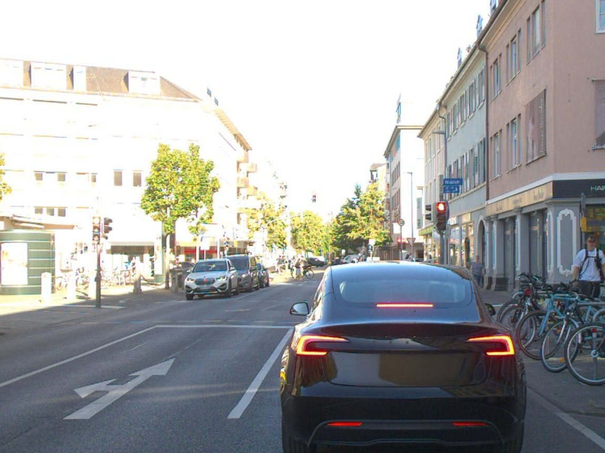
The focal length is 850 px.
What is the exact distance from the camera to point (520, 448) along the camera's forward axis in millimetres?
6231

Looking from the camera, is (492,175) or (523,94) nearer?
(523,94)

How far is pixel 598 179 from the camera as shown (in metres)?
26.2

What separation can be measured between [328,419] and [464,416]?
36.0 inches

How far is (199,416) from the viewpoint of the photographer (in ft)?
27.1

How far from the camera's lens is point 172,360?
41.8 feet

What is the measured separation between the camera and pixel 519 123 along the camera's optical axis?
107 feet

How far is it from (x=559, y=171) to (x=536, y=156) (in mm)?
2632

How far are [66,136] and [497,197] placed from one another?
2176 inches

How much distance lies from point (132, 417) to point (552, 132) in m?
21.8

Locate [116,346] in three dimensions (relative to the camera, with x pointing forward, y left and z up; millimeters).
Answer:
(15399, 3309, -2041)

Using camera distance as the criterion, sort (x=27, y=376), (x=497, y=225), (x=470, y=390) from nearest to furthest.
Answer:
(x=470, y=390) < (x=27, y=376) < (x=497, y=225)

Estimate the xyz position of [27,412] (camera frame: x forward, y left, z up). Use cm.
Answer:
(889, 281, -182)

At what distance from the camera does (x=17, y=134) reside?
80.3 m

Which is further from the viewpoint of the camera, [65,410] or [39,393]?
[39,393]

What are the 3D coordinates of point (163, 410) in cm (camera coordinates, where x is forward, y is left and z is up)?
(859, 139, -177)

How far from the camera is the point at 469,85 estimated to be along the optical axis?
45.3 meters

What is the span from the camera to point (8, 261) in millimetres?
37256

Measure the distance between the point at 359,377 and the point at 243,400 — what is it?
12.2 ft

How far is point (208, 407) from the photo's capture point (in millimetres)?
8833

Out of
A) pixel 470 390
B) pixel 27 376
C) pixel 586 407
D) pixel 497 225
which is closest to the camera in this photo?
pixel 470 390

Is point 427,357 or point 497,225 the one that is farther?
point 497,225

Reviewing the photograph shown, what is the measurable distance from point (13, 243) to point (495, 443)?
34374 mm
